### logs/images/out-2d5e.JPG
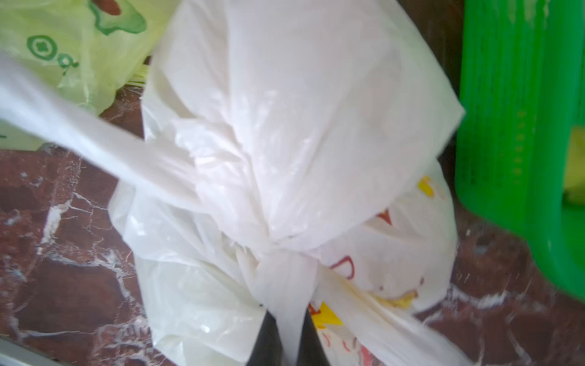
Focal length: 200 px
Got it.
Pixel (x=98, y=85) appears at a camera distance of 13.8 cm.
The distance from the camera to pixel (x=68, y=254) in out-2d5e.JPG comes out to 18.9 cm.
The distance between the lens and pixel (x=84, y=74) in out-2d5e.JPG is 13.5 cm.
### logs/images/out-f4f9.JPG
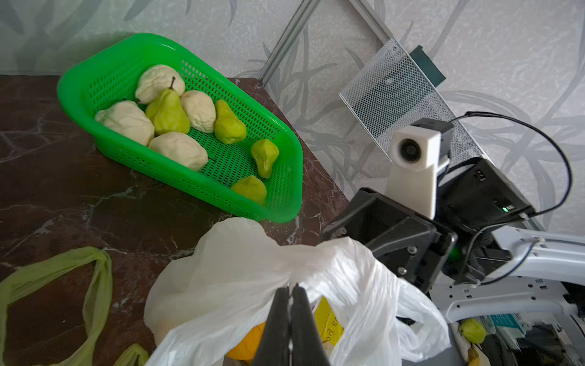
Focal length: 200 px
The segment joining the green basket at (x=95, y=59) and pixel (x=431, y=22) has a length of 73.2 cm.
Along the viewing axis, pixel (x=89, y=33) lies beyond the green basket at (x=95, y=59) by 6.8 cm.
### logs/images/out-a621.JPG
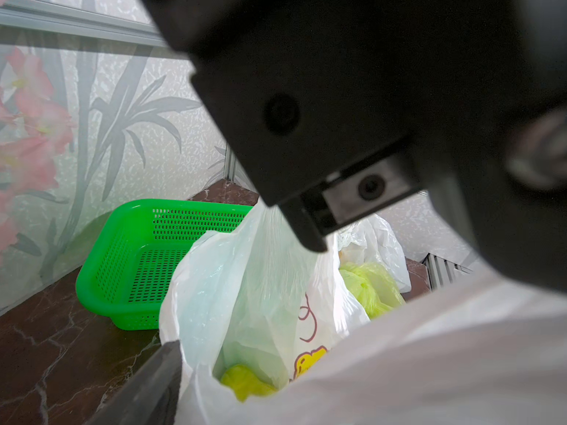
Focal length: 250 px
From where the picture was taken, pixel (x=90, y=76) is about 39.8 cm away.
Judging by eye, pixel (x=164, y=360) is 8.0 cm from the camera.
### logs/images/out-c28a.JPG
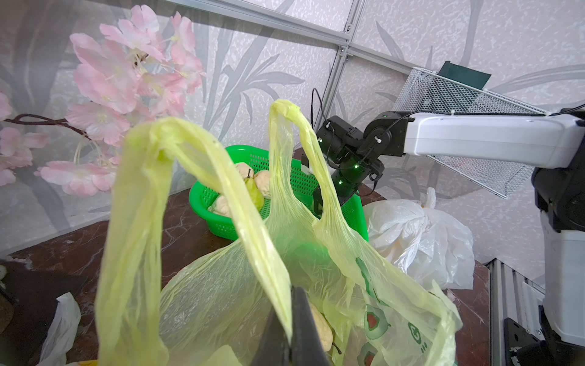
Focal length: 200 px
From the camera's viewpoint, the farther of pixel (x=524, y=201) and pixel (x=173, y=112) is pixel (x=524, y=201).
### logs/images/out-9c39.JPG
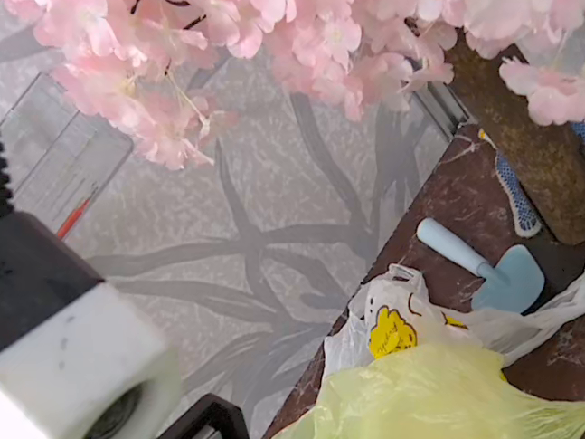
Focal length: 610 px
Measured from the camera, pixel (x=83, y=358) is 11.0 cm away.
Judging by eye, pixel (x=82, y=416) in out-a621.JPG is 29.4 cm from the camera.
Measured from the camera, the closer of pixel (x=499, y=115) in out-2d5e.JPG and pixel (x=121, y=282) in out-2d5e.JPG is pixel (x=499, y=115) in out-2d5e.JPG.
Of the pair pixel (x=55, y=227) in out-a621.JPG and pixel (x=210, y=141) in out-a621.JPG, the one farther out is pixel (x=210, y=141) in out-a621.JPG.
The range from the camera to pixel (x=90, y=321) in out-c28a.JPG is 30.1 cm.
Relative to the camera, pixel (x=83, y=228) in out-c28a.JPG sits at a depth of 39.7 cm.
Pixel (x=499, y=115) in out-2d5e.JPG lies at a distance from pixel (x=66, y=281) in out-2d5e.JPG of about 38.7 cm.
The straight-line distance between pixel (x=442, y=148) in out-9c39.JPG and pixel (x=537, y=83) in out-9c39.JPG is 56.4 cm.
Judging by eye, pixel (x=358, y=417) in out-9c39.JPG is 45.2 cm from the camera.
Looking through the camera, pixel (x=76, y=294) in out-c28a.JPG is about 32.0 cm away.
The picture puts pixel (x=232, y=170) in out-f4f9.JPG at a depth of 46.2 cm.
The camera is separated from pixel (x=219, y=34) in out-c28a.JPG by 43.7 cm.
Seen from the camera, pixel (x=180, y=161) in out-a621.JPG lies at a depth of 68.0 cm.
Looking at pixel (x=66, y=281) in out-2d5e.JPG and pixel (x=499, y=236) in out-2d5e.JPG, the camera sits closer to pixel (x=66, y=281) in out-2d5e.JPG.
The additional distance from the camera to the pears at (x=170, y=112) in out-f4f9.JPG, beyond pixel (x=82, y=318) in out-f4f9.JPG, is 12.5 cm.
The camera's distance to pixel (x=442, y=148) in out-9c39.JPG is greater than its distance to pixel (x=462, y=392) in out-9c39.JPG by 46.2 cm.
